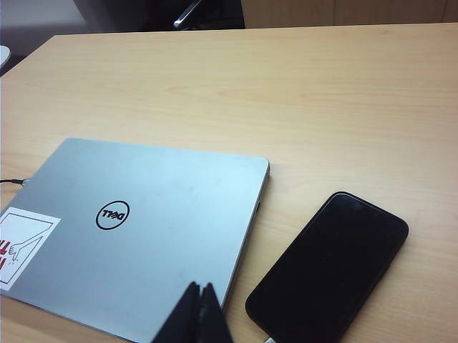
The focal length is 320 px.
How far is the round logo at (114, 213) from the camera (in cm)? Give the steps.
Real size ≈ 4.0 cm
Edge pixels: (96, 223), (128, 207)
Size in pixels = √((128 − 96)² + (223 − 207)²) = 36 px
Distance from the camera = focal length × real size / size in pixels = 320 × 4.0 / 36 = 35.6 cm
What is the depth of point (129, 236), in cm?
35.5
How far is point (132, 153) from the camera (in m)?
0.446
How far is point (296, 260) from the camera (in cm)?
31.1
